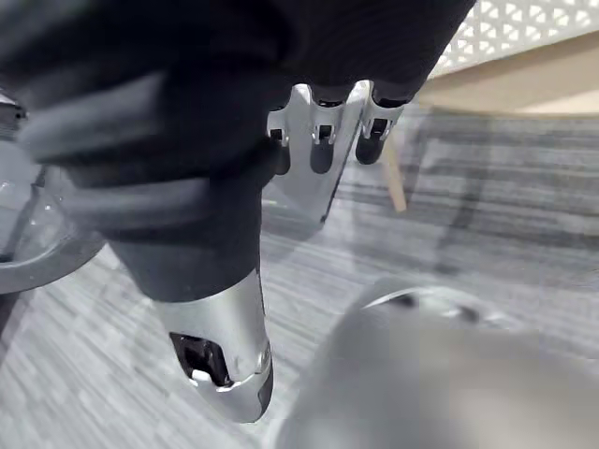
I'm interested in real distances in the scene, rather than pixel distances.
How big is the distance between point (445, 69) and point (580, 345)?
0.52m

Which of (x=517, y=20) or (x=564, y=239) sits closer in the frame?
(x=517, y=20)

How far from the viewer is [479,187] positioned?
1.893ft

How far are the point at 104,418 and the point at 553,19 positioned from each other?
137.0cm

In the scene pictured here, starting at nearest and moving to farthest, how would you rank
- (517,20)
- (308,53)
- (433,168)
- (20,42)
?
(20,42), (308,53), (517,20), (433,168)

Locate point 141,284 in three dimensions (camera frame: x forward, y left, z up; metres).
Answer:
(0.060, 0.032, -0.011)

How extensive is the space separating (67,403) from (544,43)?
63.26 inches

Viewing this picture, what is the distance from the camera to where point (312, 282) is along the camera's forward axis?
72.0 centimetres

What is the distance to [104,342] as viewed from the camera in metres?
1.08

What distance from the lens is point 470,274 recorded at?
0.55 metres

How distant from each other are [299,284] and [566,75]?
2.058 feet

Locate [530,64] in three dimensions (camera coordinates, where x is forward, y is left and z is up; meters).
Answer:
(0.177, -0.152, 0.109)

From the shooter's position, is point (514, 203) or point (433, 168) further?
point (433, 168)

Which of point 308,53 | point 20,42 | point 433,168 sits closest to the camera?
point 20,42

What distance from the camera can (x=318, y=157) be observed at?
0.17m

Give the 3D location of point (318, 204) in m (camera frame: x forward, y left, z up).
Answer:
(0.642, -0.060, 0.070)

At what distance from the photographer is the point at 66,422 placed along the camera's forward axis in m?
1.08

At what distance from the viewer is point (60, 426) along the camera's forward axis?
1.10m

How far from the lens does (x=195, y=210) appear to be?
0.05 meters

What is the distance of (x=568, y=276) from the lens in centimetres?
47.1

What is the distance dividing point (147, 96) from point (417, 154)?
0.72 meters

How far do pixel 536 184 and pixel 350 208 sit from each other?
366 millimetres
